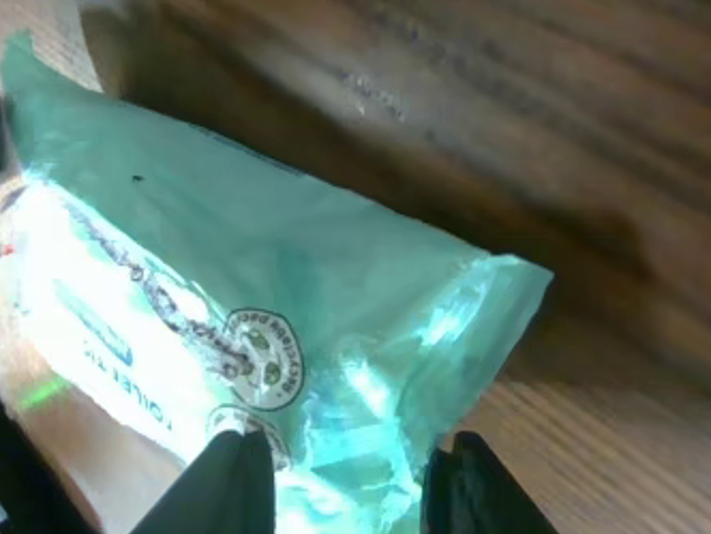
Question: Report the horizontal and vertical correction that brings the gripper in line with the packet at <238, 264>. Report lengths in m. Return JSON. Positive means right and down.
Answer: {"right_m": -0.015, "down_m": -0.021}

Question: What is the remaining forward travel for the fingers to reach the packet at <238, 264> in m? Return JSON.
Answer: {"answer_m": 0.020}

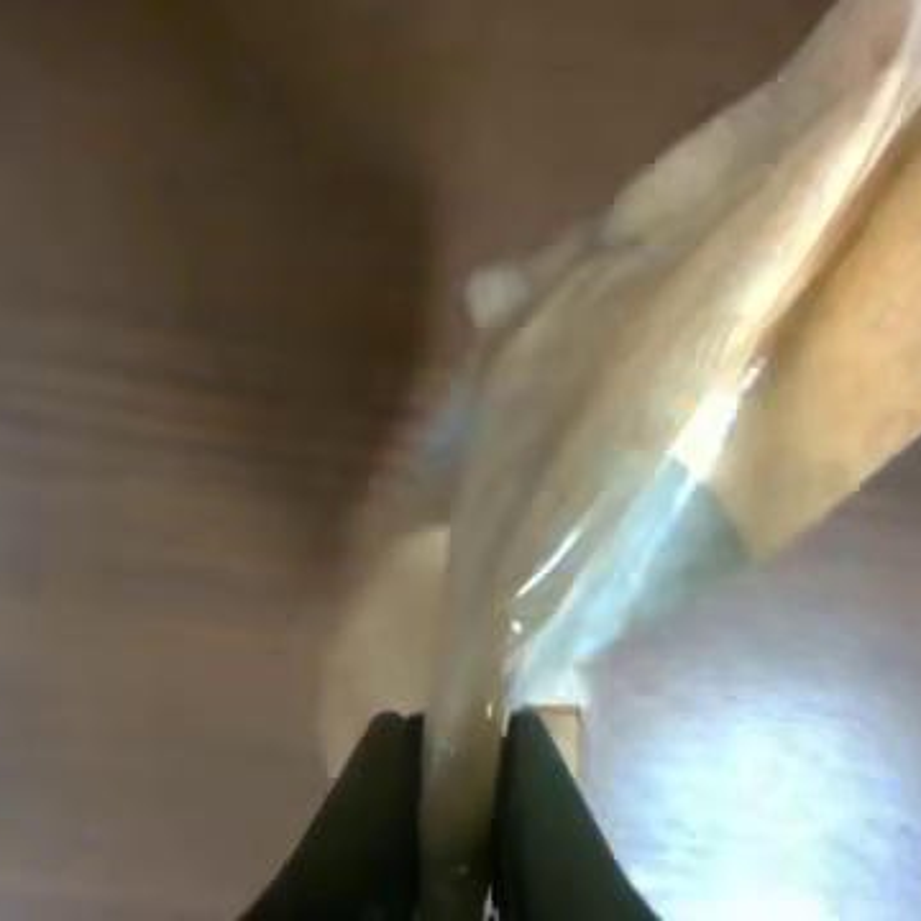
Question: What is the remaining forward travel for the fingers to reach the tan pouch at <758, 385> in m? Return JSON.
Answer: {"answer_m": 0.199}

